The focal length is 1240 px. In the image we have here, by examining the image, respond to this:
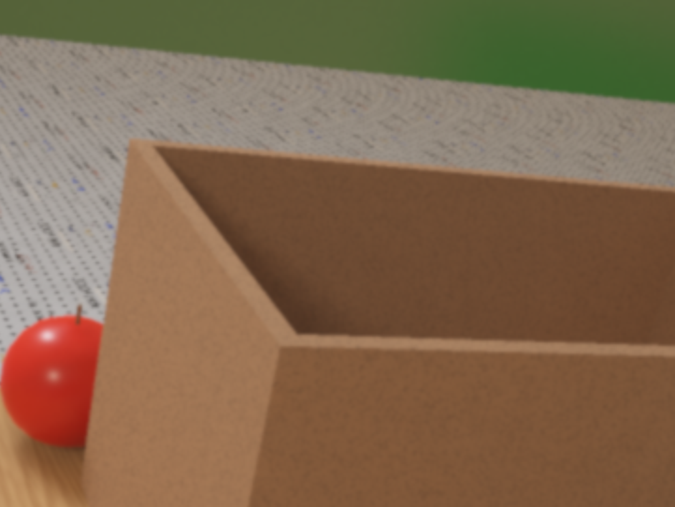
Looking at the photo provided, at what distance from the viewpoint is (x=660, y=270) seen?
0.650m

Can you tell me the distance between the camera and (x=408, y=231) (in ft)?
1.920

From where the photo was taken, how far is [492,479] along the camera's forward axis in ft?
1.328

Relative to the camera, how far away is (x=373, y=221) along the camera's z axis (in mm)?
576

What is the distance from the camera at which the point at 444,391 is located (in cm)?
38.4

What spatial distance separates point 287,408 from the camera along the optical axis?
36.5 centimetres

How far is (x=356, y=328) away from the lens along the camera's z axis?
1.953 feet

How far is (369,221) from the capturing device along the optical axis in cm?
57.6

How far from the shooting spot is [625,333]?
658mm
